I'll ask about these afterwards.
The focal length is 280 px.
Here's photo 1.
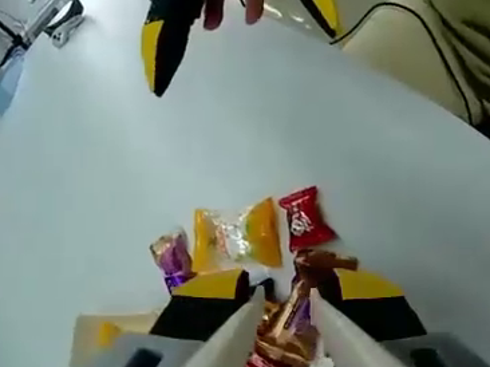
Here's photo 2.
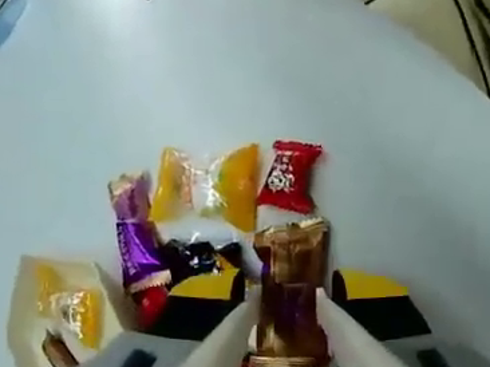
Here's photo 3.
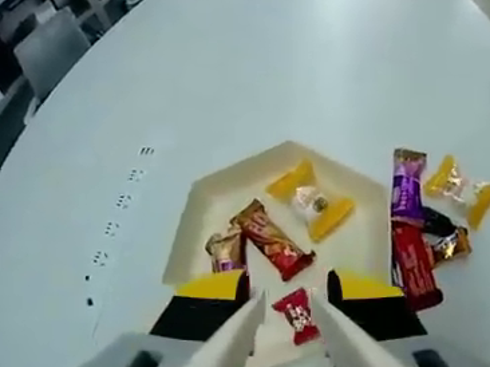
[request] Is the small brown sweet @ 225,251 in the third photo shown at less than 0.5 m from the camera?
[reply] yep
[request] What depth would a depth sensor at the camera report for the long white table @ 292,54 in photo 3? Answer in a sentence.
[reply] It's 0.422 m away.
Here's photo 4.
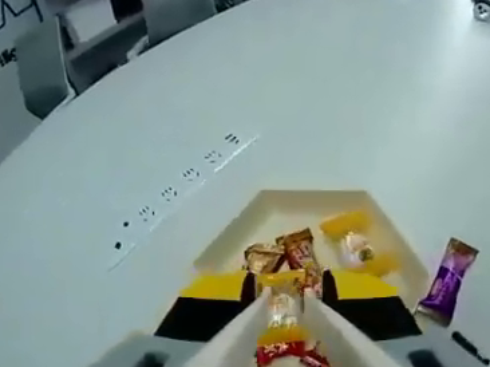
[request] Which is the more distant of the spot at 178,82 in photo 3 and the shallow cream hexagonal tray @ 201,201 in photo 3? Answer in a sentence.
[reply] That would be the spot at 178,82 in photo 3.
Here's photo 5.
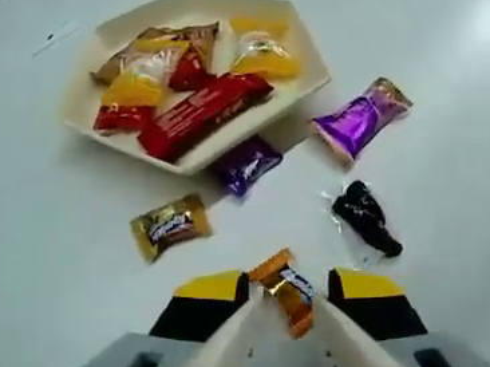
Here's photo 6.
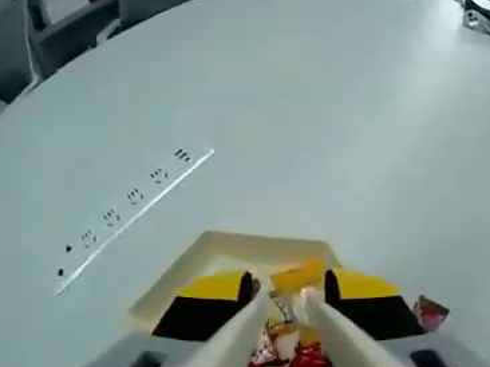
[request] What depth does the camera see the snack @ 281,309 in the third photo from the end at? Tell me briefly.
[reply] Looks like 0.218 m.
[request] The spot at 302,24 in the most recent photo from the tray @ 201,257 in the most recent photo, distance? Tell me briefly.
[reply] roughly 0.570 m
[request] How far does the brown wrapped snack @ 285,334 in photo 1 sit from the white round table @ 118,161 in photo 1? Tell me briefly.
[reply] 0.266 m
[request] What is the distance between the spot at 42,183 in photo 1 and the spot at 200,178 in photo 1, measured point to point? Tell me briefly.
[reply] Roughly 0.348 m.
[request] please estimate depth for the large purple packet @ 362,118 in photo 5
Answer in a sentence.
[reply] The large purple packet @ 362,118 in photo 5 sits about 0.174 m away.
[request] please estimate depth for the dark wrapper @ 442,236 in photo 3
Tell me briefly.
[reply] Estimated at 0.207 m.
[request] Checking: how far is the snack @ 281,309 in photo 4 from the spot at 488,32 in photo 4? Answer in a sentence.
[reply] I get 0.875 m.
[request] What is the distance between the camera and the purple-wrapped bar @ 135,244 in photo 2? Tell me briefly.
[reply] 0.170 m or so.
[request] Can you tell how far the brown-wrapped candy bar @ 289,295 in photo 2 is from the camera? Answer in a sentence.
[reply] It's 0.133 m away.
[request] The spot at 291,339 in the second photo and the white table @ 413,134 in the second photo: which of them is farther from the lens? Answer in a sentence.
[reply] The more distant is the white table @ 413,134 in the second photo.
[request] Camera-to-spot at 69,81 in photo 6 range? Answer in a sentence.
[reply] The spot at 69,81 in photo 6 sits about 0.573 m away.
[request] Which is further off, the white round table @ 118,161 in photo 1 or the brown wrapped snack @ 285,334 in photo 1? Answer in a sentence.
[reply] It's the white round table.
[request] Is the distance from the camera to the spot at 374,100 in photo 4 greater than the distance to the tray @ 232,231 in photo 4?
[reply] yep
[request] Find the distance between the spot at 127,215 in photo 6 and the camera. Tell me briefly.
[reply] Approximately 0.322 m.
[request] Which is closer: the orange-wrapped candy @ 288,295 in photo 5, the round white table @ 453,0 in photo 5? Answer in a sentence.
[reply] It looks like the orange-wrapped candy is nearer.
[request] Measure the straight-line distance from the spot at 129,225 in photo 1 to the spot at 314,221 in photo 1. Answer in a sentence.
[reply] I get 0.189 m.
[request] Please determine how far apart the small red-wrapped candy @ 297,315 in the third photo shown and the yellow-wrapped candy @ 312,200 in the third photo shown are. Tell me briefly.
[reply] Roughly 0.104 m in a straight line.
